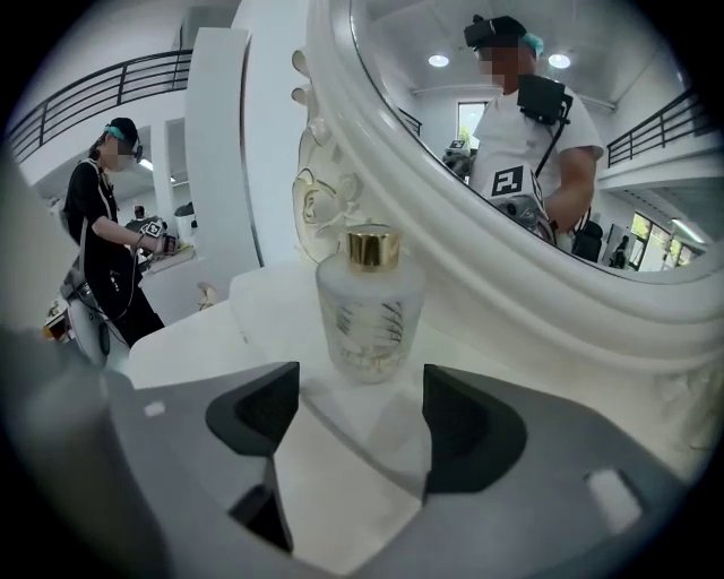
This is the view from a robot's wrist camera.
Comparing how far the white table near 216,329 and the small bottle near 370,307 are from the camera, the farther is the white table.
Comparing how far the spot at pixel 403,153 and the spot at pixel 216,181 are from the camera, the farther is the spot at pixel 216,181.
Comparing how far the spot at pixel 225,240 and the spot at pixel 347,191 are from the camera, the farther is the spot at pixel 225,240.
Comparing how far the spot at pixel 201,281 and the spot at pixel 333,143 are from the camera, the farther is the spot at pixel 201,281.
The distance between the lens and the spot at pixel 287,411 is 7.3 cm.
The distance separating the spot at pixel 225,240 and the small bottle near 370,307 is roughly 96.1 cm.
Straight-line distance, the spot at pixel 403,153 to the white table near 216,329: 42.8 cm.
